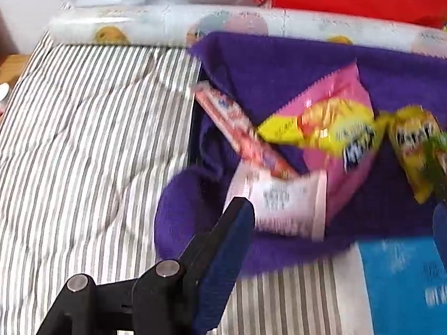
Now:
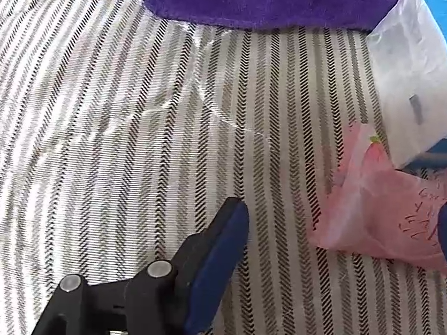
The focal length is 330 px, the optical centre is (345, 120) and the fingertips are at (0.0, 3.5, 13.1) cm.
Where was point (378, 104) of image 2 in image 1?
[339, 323]
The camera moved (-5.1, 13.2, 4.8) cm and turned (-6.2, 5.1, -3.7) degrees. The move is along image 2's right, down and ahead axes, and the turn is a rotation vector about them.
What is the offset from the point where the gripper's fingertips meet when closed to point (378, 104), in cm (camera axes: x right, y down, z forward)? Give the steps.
In image 1: (339, 323)
Lens distortion: too large to triangulate
Depth ≈ 18.2 cm
Right of the camera = (x - centre x) · depth / focal length = (378 - 345) · 18.2 / 330 = 1.8 cm
Down from the camera = (y - centre y) · depth / focal length = (104 - 120) · 18.2 / 330 = -0.9 cm
Offset = (right, down, depth) - fingertips = (1.8, -0.9, 18.2) - (0.0, 3.5, 13.1) = (1.8, -4.4, 5.1) cm
Between the fingers? no
